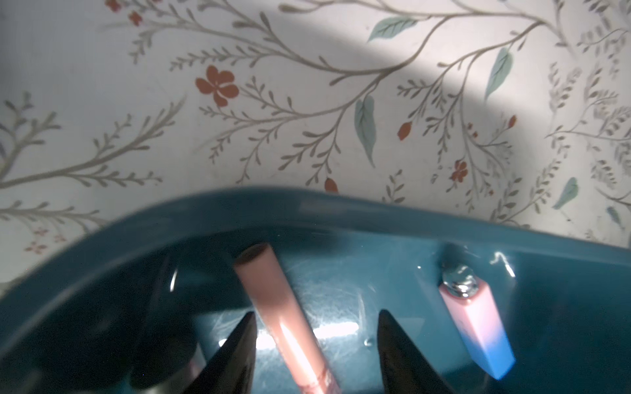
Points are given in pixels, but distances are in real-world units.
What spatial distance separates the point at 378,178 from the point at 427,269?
60 mm

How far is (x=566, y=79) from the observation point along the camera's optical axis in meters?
0.152

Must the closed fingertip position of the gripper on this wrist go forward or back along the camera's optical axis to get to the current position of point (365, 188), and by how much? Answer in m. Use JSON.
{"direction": "forward", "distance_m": 0.021}

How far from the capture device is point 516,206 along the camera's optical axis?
0.156 metres

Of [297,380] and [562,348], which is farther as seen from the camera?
[562,348]

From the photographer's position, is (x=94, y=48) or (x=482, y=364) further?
(x=482, y=364)

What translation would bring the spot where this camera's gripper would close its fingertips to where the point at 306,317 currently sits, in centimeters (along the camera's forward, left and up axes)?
(1.5, 0.5, -0.6)

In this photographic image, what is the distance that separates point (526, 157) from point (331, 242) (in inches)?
5.97

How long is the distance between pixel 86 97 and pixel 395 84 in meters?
0.128

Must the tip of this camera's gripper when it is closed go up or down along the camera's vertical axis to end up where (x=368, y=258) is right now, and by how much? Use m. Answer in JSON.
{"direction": "up", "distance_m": 0.020}

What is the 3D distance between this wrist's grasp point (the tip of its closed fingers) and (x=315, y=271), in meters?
0.021

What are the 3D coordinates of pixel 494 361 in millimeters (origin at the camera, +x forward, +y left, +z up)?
(130, -106, -91)

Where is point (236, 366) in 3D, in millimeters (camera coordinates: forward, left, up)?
(72, 26, -52)

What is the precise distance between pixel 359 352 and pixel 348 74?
0.456 ft

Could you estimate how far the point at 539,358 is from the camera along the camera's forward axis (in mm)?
134

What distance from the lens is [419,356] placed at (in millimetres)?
69

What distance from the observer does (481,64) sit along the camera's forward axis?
128 millimetres

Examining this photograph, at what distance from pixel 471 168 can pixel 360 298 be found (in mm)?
102

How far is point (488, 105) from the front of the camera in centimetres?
13.5

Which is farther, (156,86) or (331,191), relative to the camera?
(331,191)

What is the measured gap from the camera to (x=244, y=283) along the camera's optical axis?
92 mm

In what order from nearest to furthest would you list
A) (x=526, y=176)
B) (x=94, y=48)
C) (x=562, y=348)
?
(x=94, y=48) < (x=562, y=348) < (x=526, y=176)

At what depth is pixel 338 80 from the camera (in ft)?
0.340

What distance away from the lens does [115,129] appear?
81 millimetres

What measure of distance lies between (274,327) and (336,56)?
0.384 ft

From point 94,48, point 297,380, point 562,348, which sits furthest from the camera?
point 562,348

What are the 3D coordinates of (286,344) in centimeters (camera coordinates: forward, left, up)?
(9.6, 1.2, -6.0)
